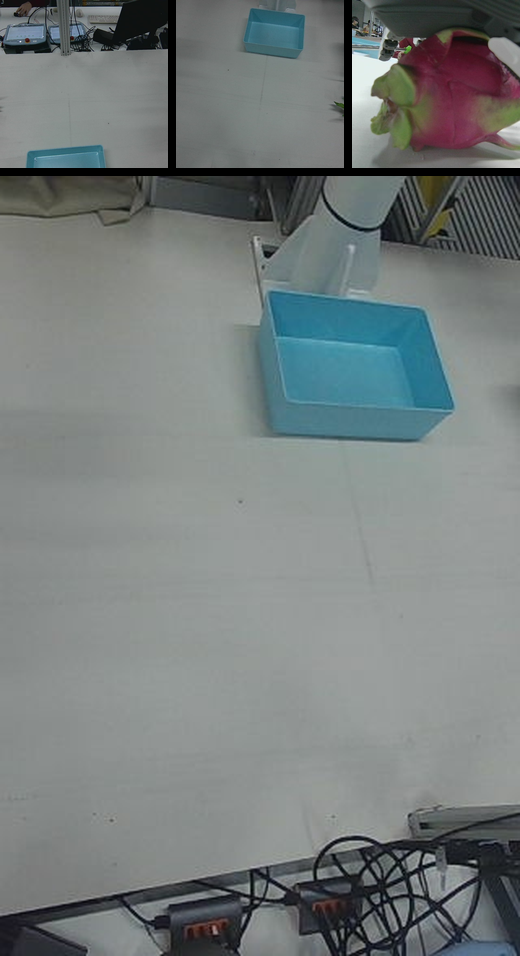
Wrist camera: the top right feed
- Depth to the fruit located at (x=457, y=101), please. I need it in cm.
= 9.9
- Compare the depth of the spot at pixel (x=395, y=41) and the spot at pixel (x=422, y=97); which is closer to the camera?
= spot at pixel (x=422, y=97)
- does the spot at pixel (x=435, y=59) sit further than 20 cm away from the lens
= No
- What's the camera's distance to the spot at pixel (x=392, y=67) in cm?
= 9.5
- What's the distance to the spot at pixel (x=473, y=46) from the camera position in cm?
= 9.8
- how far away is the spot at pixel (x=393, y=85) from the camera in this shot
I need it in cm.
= 9.4
